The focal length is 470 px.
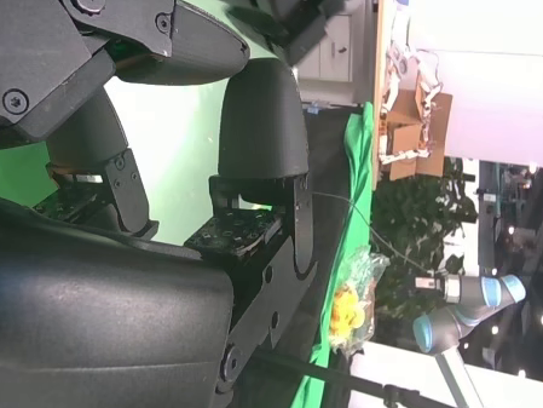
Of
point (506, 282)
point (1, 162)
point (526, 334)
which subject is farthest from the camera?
point (526, 334)

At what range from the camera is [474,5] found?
2.270m

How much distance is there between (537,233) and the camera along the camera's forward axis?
6130 millimetres

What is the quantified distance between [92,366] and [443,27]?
2640 mm

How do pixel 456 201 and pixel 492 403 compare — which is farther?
pixel 456 201

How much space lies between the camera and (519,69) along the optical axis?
2447 millimetres

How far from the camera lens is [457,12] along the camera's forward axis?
231.4 cm

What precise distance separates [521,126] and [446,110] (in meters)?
0.494

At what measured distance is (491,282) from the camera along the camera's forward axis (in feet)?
4.257

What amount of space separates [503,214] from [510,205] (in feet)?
0.489

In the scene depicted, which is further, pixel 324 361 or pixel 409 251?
pixel 409 251

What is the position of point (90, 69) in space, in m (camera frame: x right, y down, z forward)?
(-0.047, -0.035, 0.117)

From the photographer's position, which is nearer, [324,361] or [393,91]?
[324,361]

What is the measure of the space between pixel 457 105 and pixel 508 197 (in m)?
3.986

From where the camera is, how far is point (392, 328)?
16.426 feet

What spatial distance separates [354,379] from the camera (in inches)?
36.73

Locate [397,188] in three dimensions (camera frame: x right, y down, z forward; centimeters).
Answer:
(122.4, -16.2, 471.4)

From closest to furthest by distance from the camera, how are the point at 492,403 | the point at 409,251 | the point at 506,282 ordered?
the point at 506,282 < the point at 492,403 < the point at 409,251

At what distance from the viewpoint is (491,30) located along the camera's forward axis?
2.337m

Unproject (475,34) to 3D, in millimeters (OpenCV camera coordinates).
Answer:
(1025, -853, 2370)

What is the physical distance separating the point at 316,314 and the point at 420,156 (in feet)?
5.714

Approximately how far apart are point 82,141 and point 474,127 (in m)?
2.893

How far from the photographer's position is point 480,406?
5.385ft
